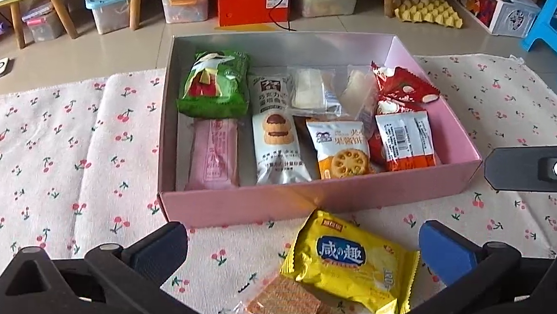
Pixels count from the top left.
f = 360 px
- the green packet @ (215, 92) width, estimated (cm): 4.9
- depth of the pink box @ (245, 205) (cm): 23.2
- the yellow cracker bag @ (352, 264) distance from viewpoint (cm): 21.5
